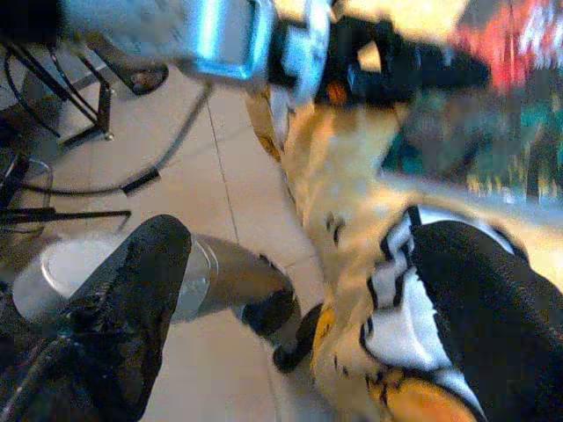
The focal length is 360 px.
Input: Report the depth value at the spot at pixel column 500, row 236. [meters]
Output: 0.196
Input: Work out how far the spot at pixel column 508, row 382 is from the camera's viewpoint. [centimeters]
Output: 6.5
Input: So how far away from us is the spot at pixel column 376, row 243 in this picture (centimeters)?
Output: 24.6
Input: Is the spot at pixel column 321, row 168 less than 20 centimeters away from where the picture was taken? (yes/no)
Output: no
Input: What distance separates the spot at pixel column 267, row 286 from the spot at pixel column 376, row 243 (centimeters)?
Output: 26.7
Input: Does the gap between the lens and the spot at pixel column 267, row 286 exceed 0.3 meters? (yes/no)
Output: yes
